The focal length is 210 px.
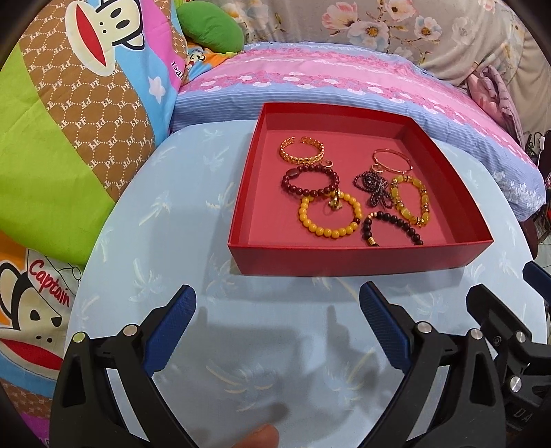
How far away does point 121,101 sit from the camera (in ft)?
0.702

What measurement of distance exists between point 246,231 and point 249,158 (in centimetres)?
6.9

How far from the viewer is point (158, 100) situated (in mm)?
298

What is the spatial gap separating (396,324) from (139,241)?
9.22 inches

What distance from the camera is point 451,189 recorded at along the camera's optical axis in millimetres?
185

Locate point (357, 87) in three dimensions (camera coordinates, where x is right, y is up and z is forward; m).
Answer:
(0.179, 0.298, 0.369)

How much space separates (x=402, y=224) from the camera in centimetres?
18.9

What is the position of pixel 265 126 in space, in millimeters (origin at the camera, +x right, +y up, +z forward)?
(-15, 145, 294)

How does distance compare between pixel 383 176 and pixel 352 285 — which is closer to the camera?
pixel 352 285

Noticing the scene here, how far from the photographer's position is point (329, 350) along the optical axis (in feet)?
0.437

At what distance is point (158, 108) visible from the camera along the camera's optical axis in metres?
0.303

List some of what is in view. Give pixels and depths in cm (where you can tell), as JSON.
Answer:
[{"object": "shallow red cardboard box", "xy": [357, 255], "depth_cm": 13.5}, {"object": "dark red bead bracelet", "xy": [310, 179]}, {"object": "round pale-blue worktop", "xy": [172, 223], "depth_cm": 20.8}, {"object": "black bead bracelet", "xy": [392, 227]}, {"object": "opaque yellow bead bracelet", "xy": [329, 217]}, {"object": "thin rose-gold bangle", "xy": [392, 160]}]

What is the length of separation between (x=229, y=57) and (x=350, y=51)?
1.852 feet

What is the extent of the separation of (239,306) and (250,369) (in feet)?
0.169

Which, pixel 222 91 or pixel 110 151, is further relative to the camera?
pixel 222 91

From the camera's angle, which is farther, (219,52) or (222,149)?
(219,52)

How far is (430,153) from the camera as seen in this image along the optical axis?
220mm

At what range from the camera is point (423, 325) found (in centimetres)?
6.4
